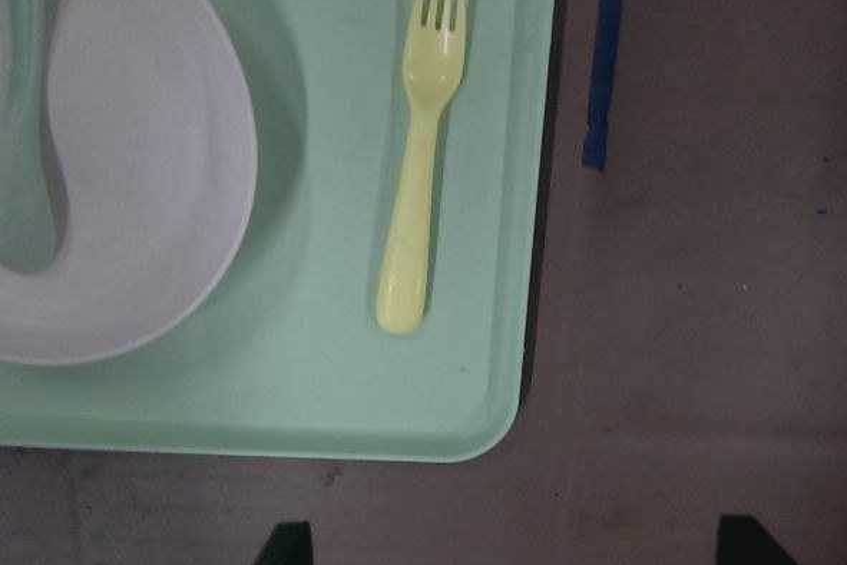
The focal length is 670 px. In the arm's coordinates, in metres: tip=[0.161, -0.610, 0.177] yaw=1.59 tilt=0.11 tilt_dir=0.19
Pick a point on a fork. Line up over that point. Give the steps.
Fork: at (423, 167)
Where the gripper would land: (482, 345)
Gap right in the image ≈ -0.024 m
Gap up in the image ≈ 0.084 m
Image right, in the arm's axes = (cos(yaw), sin(yaw)) = (cos(1.59), sin(1.59)) = (-0.019, 1.000)
Image up, in the arm's axes = (-sin(yaw), cos(yaw)) = (-1.000, -0.019)
Move = gap right × image right + gap up × image up = -0.024 × (-0.019, 1.000) + 0.084 × (-1.000, -0.019) = (-0.084, -0.026) m
Goal = tip + move = (0.161, -0.610) + (-0.084, -0.026) = (0.077, -0.636) m
Length of the move = √((-0.084)² + (-0.026)²) = 0.088 m
Lined up to begin with (within 0.02 m)? 0.088 ≥ 0.02, so no
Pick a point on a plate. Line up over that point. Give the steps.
Plate: at (128, 167)
Where the gripper would land: (482, 345)
Gap right in the image ≈ -0.153 m
Gap up in the image ≈ 0.089 m
Image right, in the arm's axes = (cos(yaw), sin(yaw)) = (cos(1.59), sin(1.59)) = (-0.019, 1.000)
Image up, in the arm's axes = (-sin(yaw), cos(yaw)) = (-1.000, -0.019)
Move = gap right × image right + gap up × image up = -0.153 × (-0.019, 1.000) + 0.089 × (-1.000, -0.019) = (-0.086, -0.155) m
Goal = tip + move = (0.161, -0.610) + (-0.086, -0.155) = (0.075, -0.765) m
Length of the move = √((-0.086)² + (-0.155)²) = 0.177 m
Lined up to begin with (within 0.02 m)? 0.177 ≥ 0.02, so no
